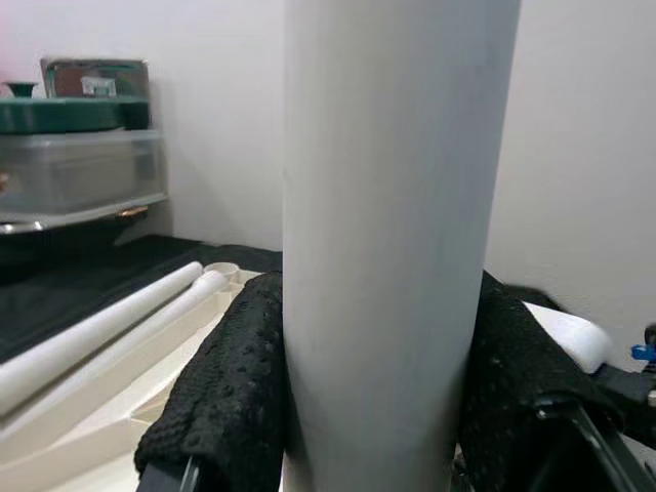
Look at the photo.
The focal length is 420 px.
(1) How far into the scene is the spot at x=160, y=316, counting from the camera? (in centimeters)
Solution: 46.3 cm
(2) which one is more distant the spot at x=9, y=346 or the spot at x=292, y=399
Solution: The spot at x=9, y=346
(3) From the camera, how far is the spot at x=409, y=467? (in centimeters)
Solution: 6.8 cm
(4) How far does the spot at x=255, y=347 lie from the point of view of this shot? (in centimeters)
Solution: 6.3 cm
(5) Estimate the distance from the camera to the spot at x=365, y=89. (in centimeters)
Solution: 5.4 cm
